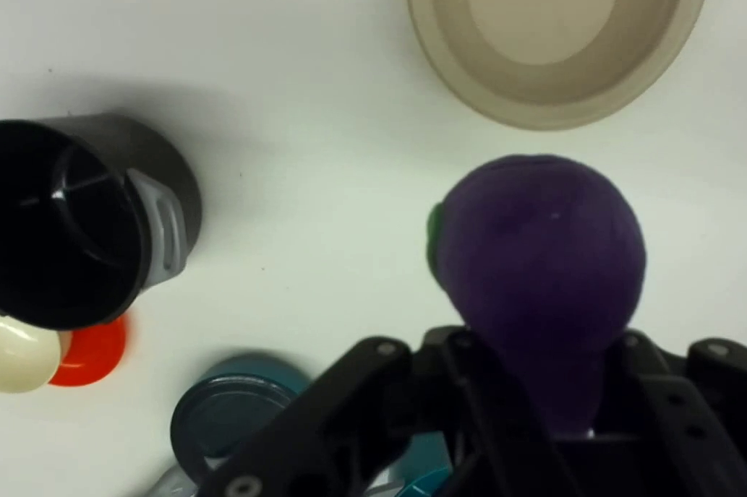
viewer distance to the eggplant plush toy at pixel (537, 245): 4.9 inches
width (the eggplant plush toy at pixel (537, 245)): 1.9 inches
